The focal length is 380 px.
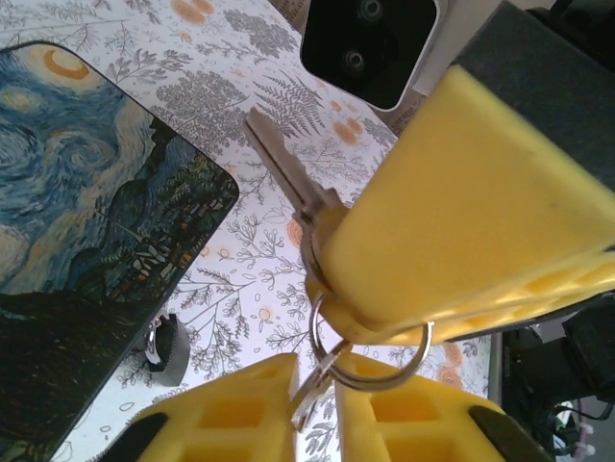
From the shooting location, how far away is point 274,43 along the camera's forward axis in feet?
1.735

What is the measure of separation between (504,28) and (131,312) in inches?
5.84

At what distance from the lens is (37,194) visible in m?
0.147

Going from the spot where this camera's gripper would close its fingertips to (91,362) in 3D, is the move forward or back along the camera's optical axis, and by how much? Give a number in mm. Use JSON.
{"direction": "forward", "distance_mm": 35}

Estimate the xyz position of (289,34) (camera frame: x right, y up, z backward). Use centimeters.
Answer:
(-3.3, 30.6, -57.8)

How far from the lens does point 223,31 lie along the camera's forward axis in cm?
46.0

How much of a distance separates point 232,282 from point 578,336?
14.15 inches

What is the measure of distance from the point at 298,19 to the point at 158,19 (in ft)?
1.062

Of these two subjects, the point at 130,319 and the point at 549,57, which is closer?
the point at 549,57

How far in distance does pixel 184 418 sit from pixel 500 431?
0.165ft

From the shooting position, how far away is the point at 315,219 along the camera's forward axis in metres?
0.062

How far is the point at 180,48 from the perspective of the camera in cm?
38.7

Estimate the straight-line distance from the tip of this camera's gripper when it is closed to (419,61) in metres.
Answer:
0.099

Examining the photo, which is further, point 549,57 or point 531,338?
point 531,338

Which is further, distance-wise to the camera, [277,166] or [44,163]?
[44,163]

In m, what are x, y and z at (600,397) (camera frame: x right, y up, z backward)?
(0.289, -0.166, -0.370)

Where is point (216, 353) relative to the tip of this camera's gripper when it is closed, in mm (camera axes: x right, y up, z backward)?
(-62, -43, -143)

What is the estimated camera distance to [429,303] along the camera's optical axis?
5.2cm

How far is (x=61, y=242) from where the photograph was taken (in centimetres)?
14.4

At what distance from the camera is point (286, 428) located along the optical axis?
0.061m

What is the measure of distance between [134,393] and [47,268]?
0.313 ft

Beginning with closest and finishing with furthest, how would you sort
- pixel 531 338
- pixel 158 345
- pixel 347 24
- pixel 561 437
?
pixel 347 24
pixel 158 345
pixel 561 437
pixel 531 338

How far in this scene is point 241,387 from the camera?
72 millimetres

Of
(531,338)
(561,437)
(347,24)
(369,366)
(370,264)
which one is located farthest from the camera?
(531,338)

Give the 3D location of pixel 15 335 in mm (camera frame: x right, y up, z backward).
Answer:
(-96, -34, -120)

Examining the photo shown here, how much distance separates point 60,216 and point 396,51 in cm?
14.1

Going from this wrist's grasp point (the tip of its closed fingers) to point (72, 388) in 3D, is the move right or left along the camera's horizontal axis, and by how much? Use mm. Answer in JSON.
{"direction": "left", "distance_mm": 80}
